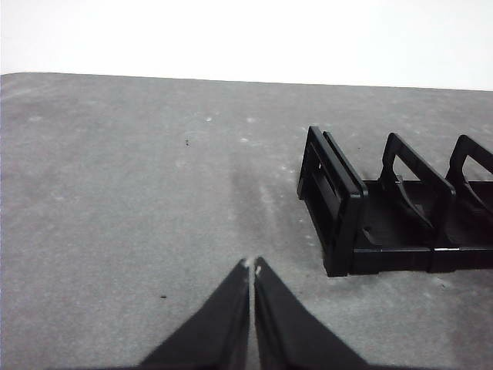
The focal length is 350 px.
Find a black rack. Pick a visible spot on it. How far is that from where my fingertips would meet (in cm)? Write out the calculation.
Where the fingertips would meet: pixel (255, 269), depth ≈ 12.3 cm
Black rack: pixel (389, 223), depth ≈ 33.9 cm
Forward = object depth − fingertip depth = 33.9 − 12.3 = 21.6 cm
Right of the fingertips ≈ 13.1 cm
Down from the fingertips ≈ 0.7 cm
Straight-line distance = √(forward² + right² + down²) = √(21.6² + 13.1² + 0.7²) = 25.3 cm
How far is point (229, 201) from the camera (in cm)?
35.8
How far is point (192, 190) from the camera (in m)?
0.37
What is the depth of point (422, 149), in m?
0.50
